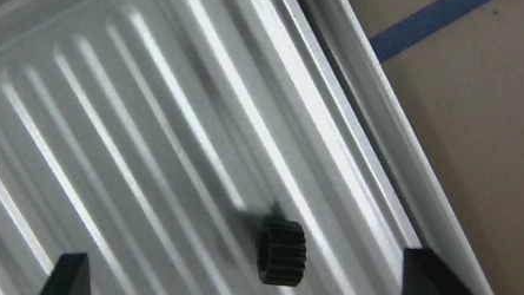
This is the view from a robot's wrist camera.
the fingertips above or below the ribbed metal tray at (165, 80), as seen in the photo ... below
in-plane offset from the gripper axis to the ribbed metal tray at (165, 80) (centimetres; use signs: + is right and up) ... (-3, +5)
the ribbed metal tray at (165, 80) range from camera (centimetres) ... 19
